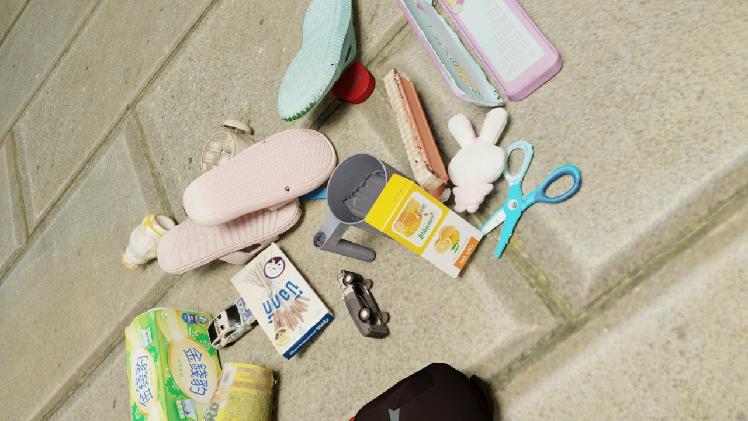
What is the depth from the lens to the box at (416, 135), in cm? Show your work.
Opposite edges: (392, 68), (440, 201)
True size across the line of sight ≈ 16.9 cm
Apparent size = √((440 − 392)² + (201 − 68)²) = 141 px
Focal length ≈ 540 px
Distance = focal length × true size ÷ apparent size = 540 × 16.9 ÷ 141 = 64.7 cm
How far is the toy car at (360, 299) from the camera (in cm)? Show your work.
Opposite edges: (346, 270), (380, 338)
True size across the line of sight ≈ 9.2 cm
Apparent size = √((380 − 346)² + (338 − 270)²) = 76 px
Distance = focal length × true size ÷ apparent size = 540 × 9.2 ÷ 76 = 65.4 cm
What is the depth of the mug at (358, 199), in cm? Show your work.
Opposite edges: (372, 154), (345, 256)
True size across the line of sight ≈ 12.5 cm
Apparent size = √((372 − 345)² + (256 − 154)²) = 106 px
Distance = focal length × true size ÷ apparent size = 540 × 12.5 ÷ 106 = 63.7 cm
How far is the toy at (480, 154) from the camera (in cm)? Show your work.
Opposite edges: (462, 114), (460, 212)
True size across the line of sight ≈ 11.2 cm
Apparent size = √((462 − 460)² + (212 − 114)²) = 98 px
Distance = focal length × true size ÷ apparent size = 540 × 11.2 ÷ 98 = 61.7 cm
